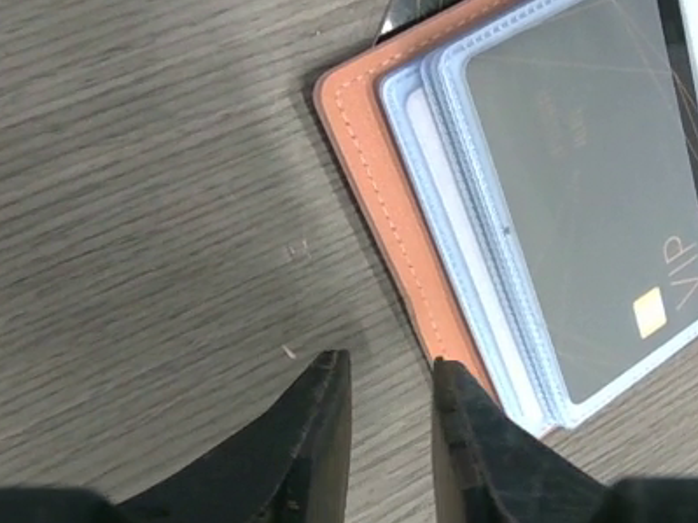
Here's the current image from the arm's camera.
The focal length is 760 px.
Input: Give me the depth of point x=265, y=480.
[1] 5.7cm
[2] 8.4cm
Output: 2
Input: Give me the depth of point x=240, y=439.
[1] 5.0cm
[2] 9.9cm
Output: 2
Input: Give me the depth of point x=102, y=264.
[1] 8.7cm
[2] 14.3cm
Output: 2
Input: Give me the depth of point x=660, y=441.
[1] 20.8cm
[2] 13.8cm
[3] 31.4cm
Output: 1
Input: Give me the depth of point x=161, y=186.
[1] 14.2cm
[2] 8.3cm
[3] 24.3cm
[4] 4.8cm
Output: 1
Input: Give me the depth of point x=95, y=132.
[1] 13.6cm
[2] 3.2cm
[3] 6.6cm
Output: 1
